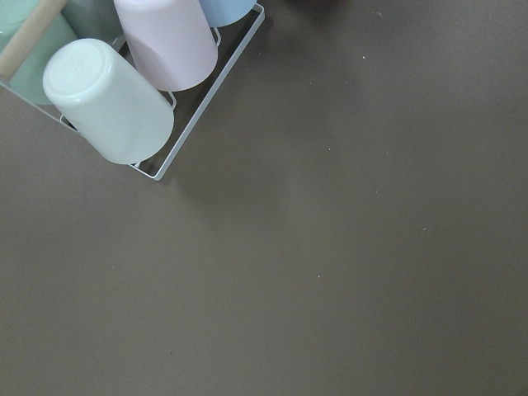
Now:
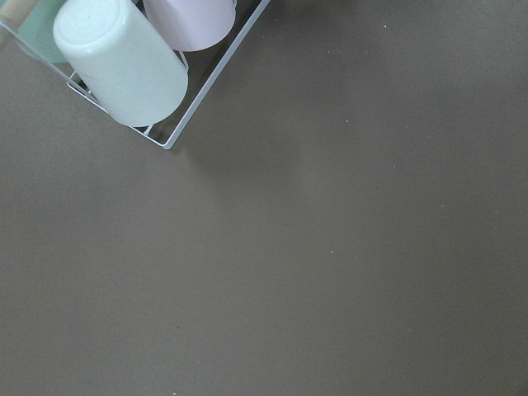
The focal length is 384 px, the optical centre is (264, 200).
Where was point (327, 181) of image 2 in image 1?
[313, 208]
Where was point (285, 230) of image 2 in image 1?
[273, 257]
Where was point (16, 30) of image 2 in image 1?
[8, 83]
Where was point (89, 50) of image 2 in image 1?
[77, 100]
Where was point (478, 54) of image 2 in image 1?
[453, 82]
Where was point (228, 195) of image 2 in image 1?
[218, 224]
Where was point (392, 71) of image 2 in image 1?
[372, 100]
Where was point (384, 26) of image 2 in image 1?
[363, 58]
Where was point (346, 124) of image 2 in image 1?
[330, 152]
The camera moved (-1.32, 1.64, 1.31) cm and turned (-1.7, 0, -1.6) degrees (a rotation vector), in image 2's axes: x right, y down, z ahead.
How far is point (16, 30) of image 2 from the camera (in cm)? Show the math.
Match in image 1: (8, 83)
Lens distortion: small
Corrected for the turn = (8, 83) rotated by (1.7, 0, 1.6) degrees = (9, 63)
Parallax in y = 63 - 30 = 33 px
Pixels from centre = 63 - 200 = -137 px
Depth = (focal length × move down - pixels from centre × move ahead) / parallax = (384 × 1.64 - (-137) × 1.31) / 33 = (629.76 - (-179.47)) / 33 = 809.23 / 33 = 24.5 cm
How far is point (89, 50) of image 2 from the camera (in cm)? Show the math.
Match in image 1: (77, 100)
Lens distortion: small
Corrected for the turn = (77, 100) rotated by (1.7, 0, 1.6) degrees = (78, 82)
Parallax in y = 82 - 50 = 32 px
Pixels from centre = 82 - 200 = -118 px
Depth = (focal length × move down - pixels from centre × move ahead) / parallax = (384 × 1.64 - (-118) × 1.31) / 32 = (629.76 - (-154.58)) / 32 = 784.34 / 32 = 24.5 cm
